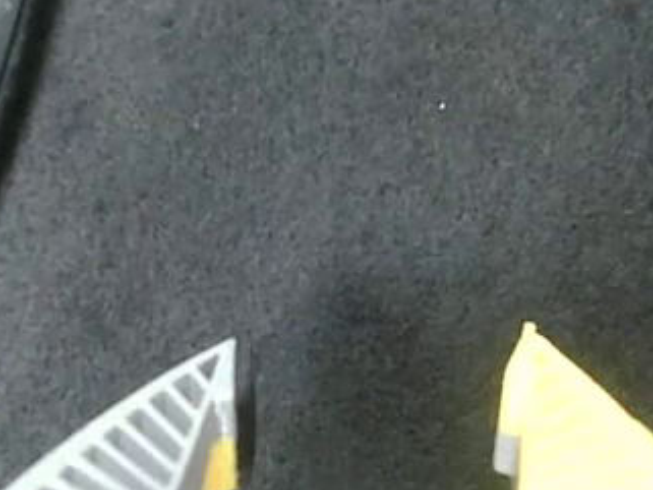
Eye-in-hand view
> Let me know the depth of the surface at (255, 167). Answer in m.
Around 0.15 m
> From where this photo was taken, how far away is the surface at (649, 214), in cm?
Around 15 cm
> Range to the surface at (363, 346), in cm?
Around 15 cm
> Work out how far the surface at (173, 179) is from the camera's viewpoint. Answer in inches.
Around 6 in
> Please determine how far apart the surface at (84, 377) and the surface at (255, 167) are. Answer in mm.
Around 44 mm
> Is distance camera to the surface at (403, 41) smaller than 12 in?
Yes
